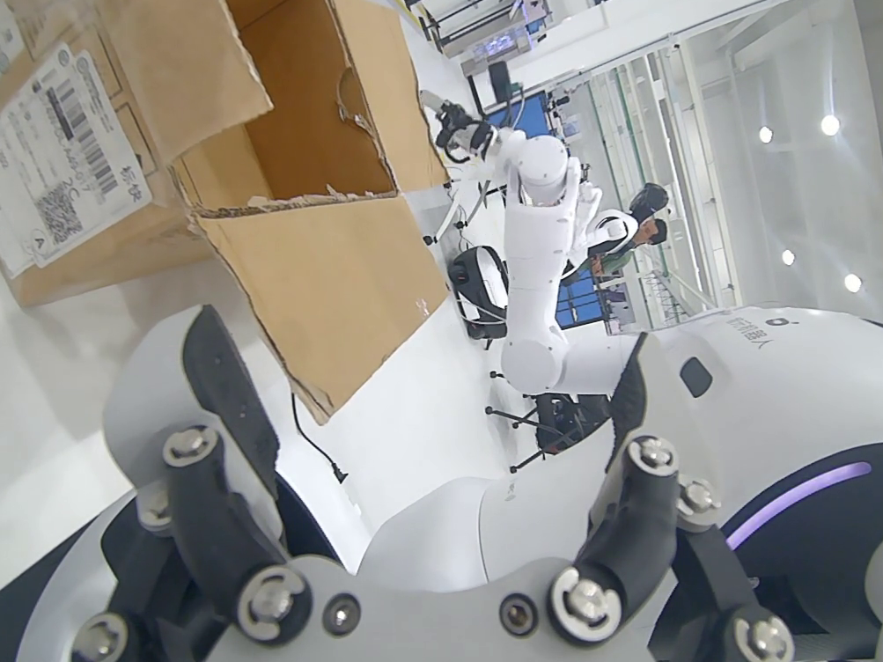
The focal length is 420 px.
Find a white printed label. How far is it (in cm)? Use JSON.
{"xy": [53, 172], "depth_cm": 18.6}
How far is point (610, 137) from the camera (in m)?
6.141
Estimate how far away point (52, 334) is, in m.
0.263
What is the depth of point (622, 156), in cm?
615.7
